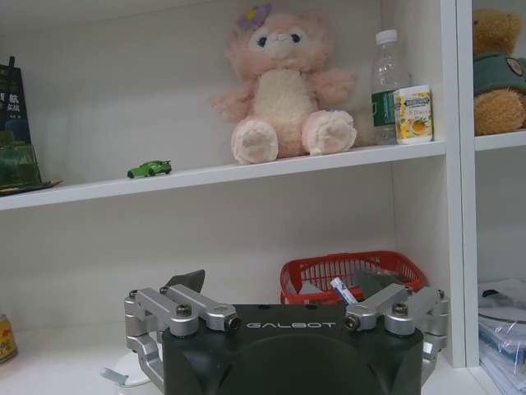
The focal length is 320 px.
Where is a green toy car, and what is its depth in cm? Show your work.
Location: (149, 169)
Endpoints: (127, 171), (171, 166)
Span in pixels = sqrt((171 - 127)**2 + (171 - 166)**2) = 44 px
Physical span ~ 7.7 cm
Depth = focal length * physical span / span in pixels = 320 * 7.7 / 44 = 56.0 cm
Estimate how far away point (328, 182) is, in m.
0.69
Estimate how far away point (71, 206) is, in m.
0.74
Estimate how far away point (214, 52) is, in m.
0.66
